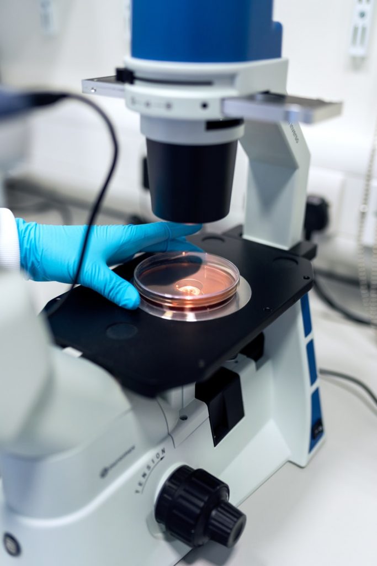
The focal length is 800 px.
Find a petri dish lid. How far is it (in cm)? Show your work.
Location: (186, 280)
Endpoints: (134, 279), (239, 281)
Apparent span = √((239 - 134)² + (281 - 279)²) = 105 px
True span ≈ 9.2 cm
Distance = focal length × true span / apparent span = 800 × 9.2 / 105 = 70.1 cm
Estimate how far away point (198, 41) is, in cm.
55.0
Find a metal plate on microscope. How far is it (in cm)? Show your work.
Location: (180, 340)
Endpoints: (60, 345), (311, 277)
Apparent span = √((311 - 60)² + (345 - 277)²) = 260 px
True span ≈ 20.3 cm
Distance = focal length × true span / apparent span = 800 × 20.3 / 260 = 62.5 cm
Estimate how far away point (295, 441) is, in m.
0.749
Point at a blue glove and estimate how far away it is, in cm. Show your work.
Location: (99, 254)
Endpoints: (21, 257), (197, 249)
Apparent span = √((197 - 21)² + (257 - 249)²) = 176 px
True span ≈ 15.8 cm
Distance = focal length × true span / apparent span = 800 × 15.8 / 176 = 71.8 cm
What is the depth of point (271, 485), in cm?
72.4
